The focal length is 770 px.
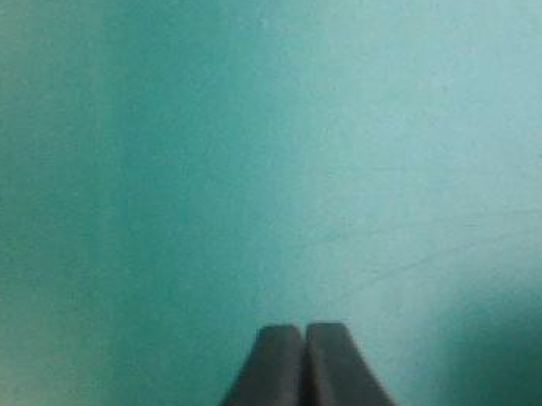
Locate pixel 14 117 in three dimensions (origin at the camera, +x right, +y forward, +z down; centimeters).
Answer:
(-11.4, 35.0, -3.8)

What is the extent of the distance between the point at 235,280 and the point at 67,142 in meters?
0.097

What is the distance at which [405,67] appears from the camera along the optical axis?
352 mm

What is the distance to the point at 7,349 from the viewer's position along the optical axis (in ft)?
1.083

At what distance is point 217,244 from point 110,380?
71 mm

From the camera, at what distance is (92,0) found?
0.360 meters

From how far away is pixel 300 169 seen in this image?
0.343 meters

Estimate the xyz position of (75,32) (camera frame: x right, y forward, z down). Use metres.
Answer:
(-0.090, 0.357, -0.079)

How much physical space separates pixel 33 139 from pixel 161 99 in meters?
0.059

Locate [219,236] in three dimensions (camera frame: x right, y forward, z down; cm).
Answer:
(-2.2, 33.8, 1.5)

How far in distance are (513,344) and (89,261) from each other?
18.4cm

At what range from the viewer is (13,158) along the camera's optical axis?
34.6 centimetres

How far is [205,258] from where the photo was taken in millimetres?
336

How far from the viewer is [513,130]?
346 millimetres

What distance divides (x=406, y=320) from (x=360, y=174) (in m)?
0.067

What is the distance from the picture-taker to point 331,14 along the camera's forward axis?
0.358m

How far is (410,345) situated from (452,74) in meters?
0.125

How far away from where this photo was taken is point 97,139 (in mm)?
347
